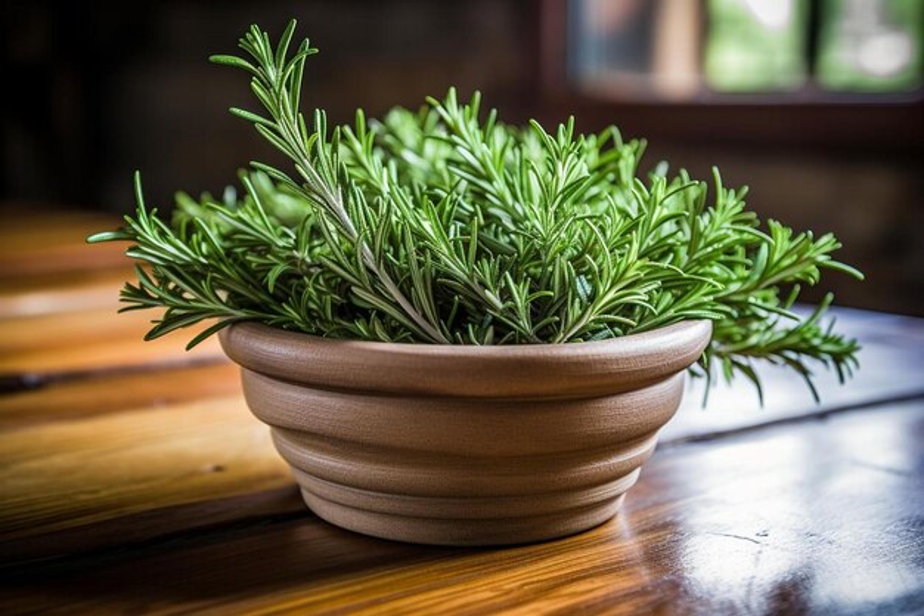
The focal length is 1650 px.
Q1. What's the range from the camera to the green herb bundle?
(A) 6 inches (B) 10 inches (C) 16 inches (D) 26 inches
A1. (D)

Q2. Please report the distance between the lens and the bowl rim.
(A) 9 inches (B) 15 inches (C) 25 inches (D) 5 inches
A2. (C)

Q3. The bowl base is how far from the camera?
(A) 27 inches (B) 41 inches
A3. (A)

